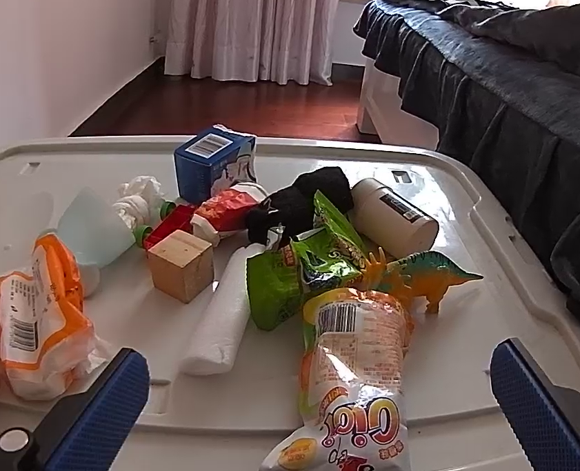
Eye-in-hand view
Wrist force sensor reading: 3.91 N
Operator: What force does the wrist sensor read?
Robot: The wrist force sensor reads 3.91 N.
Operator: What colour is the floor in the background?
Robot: Reddish brown.
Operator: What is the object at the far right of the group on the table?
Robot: It is a toy dinosaur.
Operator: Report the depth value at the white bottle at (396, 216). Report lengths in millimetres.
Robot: 337
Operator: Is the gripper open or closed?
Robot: The gripper is open.
